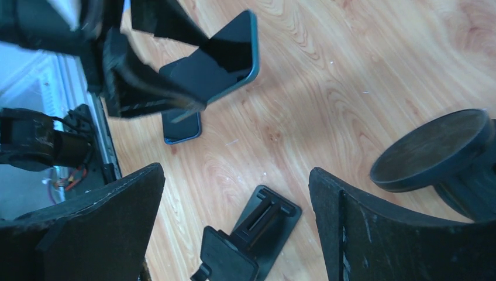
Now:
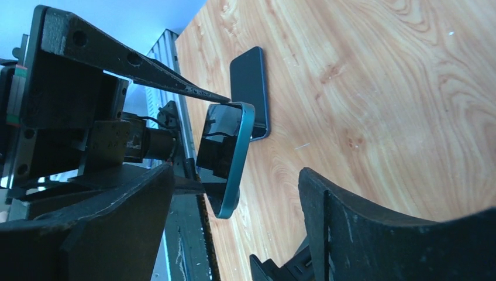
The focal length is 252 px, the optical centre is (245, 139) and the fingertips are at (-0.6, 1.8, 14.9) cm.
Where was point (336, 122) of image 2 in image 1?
[259, 121]
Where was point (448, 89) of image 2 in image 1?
[332, 98]
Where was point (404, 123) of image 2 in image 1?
[307, 121]
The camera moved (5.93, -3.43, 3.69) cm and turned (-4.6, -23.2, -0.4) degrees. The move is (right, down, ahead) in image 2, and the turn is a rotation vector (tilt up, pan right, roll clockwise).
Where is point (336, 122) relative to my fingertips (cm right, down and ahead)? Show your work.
Match in image 1: (259, 121)
Lens distortion: small
Corrected for the turn = (259, 121) rotated by (4.6, 23.2, 0.4) degrees = (371, 97)
Shift in x = 371 − 336 = 35 px
Pixels from centre = 371 − 245 = 126 px
Depth = (focal length × move right − pixels from centre × move ahead) ÷ shift = (252 × 5.93 − 126 × 3.69) ÷ 35 = (1494.36 − 464.94) ÷ 35 = 1029.42 ÷ 35 = 29.4 cm
Right of the camera = (x − centre x) × depth ÷ focal length = (336 − 245) × 29.4 ÷ 252 = 10.6 cm
Down from the camera = (y − centre y) × depth ÷ focal length = (122 − 139) × 29.4 ÷ 252 = -2.0 cm
From the fingertips = (right, down, depth) − fingertips = (10.6, -2.0, 29.4) − (-0.6, 1.8, 14.9) = (11.2, -3.8, 14.5) cm
Between the fingers? no
